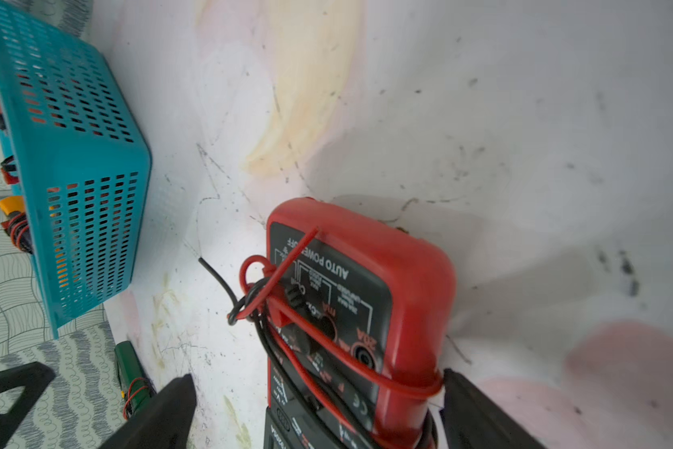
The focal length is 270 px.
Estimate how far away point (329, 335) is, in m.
0.102
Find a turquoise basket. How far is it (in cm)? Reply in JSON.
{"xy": [74, 141], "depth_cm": 23.4}
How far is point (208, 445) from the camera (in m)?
0.344
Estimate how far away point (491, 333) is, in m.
0.105
